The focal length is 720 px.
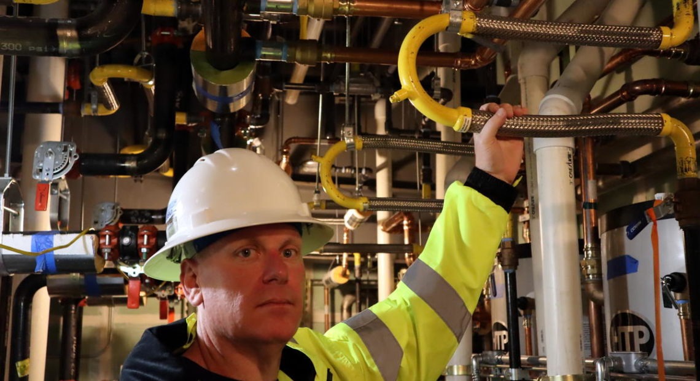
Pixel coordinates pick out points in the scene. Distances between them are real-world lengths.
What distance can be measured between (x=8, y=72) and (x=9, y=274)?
1.90 m

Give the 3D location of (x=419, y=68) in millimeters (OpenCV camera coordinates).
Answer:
(379, -662, 3887)

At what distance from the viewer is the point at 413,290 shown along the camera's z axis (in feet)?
4.28

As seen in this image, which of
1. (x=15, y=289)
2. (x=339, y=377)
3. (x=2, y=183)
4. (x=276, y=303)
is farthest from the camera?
(x=15, y=289)

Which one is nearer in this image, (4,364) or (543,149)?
(543,149)

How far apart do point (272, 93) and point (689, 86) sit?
175 centimetres

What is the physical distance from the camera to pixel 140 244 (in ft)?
8.75

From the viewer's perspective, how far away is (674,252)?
1.89 meters

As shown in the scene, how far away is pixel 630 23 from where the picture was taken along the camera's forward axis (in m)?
1.96

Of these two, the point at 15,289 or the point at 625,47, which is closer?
the point at 625,47

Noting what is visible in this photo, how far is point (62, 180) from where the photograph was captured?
8.91ft

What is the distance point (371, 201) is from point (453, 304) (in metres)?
1.04

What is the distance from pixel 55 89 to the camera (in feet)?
11.0

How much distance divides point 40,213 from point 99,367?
13.1 ft

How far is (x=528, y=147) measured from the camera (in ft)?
7.47

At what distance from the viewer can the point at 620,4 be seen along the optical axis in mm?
1948

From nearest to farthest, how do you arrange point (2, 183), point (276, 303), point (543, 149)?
point (276, 303) < point (543, 149) < point (2, 183)

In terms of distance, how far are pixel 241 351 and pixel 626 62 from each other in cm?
206

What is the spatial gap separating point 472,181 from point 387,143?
916 mm

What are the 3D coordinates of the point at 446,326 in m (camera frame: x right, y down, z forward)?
(0.17, 0.24, 1.29)

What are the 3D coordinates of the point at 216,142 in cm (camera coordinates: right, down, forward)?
(-61, -22, 325)

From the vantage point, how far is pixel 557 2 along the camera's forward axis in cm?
322

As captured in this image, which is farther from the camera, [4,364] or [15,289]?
[15,289]
